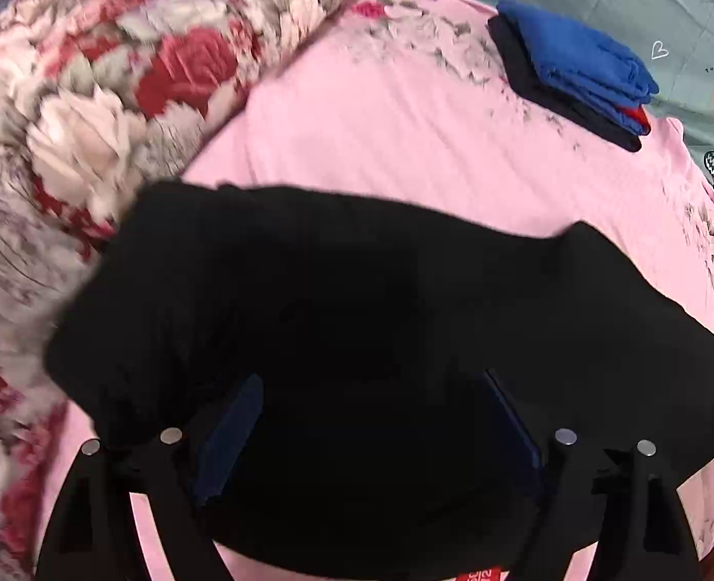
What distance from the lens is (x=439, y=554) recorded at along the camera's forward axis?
0.300ft

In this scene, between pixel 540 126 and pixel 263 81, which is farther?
pixel 540 126

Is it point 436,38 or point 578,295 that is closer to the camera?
point 578,295

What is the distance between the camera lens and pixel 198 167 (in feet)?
0.579

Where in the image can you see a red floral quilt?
(63, 143)

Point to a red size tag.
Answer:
[476, 579]

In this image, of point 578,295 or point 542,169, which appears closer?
point 578,295

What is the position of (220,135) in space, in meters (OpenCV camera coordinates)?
(-0.098, -0.110, 0.189)

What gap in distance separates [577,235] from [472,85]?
192mm

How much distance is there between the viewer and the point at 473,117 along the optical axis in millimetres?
237

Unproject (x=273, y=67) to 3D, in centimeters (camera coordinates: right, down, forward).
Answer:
(-7.1, -18.5, 20.7)

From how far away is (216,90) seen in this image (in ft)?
0.510

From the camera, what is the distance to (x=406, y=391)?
12.3cm

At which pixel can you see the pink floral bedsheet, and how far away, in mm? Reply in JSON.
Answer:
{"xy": [394, 132], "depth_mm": 213}

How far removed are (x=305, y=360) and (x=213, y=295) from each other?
4.3cm

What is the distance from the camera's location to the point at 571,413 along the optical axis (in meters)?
0.135

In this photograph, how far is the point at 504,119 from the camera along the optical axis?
0.247 m

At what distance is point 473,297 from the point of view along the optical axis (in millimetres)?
141

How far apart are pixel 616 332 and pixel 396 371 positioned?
164 millimetres

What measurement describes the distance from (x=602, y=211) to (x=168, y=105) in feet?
1.176
